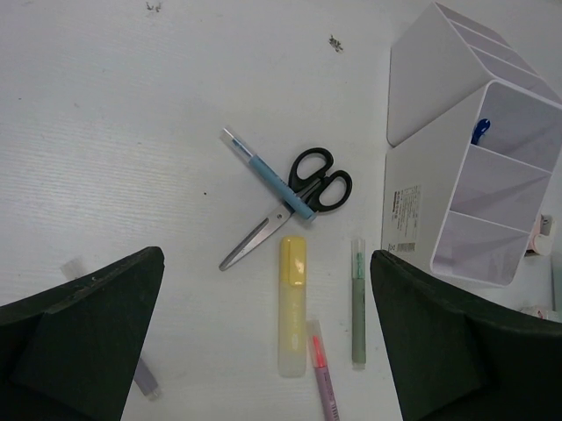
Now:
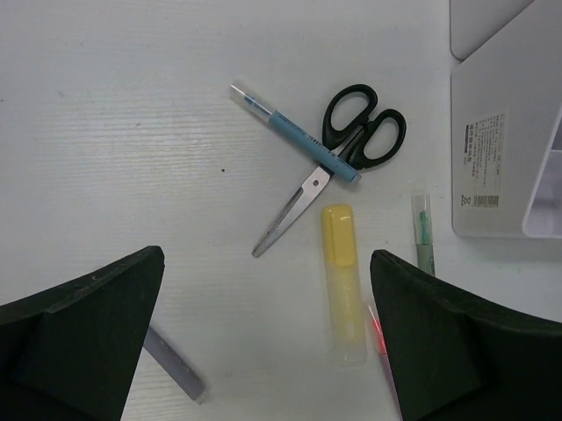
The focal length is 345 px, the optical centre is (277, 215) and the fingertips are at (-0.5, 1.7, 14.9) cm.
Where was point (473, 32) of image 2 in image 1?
[403, 128]
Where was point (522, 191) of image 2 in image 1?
[430, 239]
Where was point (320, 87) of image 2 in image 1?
[291, 144]
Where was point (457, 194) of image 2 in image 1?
[385, 242]
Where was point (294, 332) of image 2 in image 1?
[245, 341]
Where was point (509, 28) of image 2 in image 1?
[426, 129]
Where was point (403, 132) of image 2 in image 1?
[349, 190]
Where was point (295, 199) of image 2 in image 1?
[261, 226]
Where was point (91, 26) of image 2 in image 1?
[114, 59]
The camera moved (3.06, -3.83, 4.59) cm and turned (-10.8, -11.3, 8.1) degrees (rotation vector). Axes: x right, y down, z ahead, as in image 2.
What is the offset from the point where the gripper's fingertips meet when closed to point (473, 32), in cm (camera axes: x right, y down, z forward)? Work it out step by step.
Same point in image 1: (403, 128)
Lens distortion: small, but the shift is too small to rely on once the turn is undone
Depth by eye ≈ 25.7 cm
Right of the camera ≈ 14.8 cm
Down from the camera ≈ -13.9 cm
Offset = (right, down, depth) - fingertips = (14.8, -13.9, 25.7) - (-0.5, 1.7, 14.9) = (15.3, -15.6, 10.8) cm
Between the fingers? no
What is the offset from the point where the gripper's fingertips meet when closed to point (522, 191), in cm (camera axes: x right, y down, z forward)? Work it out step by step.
Same point in image 1: (430, 239)
Lens distortion: small
With the camera's turn undone = (430, 239) rotated by (10.8, 11.3, -8.1) degrees = (520, 143)
Disparity in y = 143 - 191 = -48 px
Pixels from centre = 143 - 215 = -72 px
Depth = (focal length × move down - pixels from centre × move ahead) / disparity = (345 × (-3.83) - (-72) × 4.59) / (-48) = (-1321.35 - (-330.48)) / (-48) = -990.87 / (-48) = 20.6 cm
Right of the camera ≈ 14.8 cm
Down from the camera ≈ -1.5 cm
Offset = (right, down, depth) - fingertips = (14.8, -1.5, 20.6) - (-0.5, 1.7, 14.9) = (15.3, -3.2, 5.7) cm
Between the fingers? no
